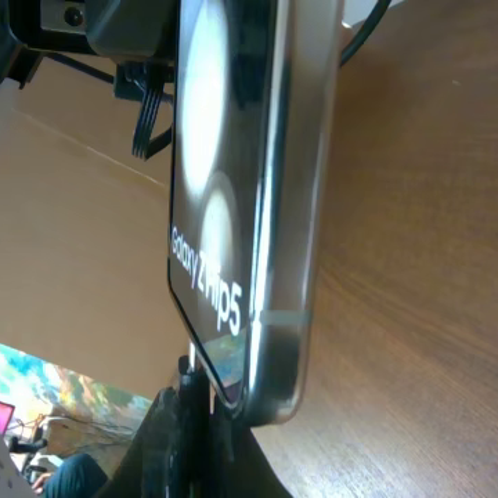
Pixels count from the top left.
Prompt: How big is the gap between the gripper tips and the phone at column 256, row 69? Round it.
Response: The phone at column 256, row 69 is 3 inches away.

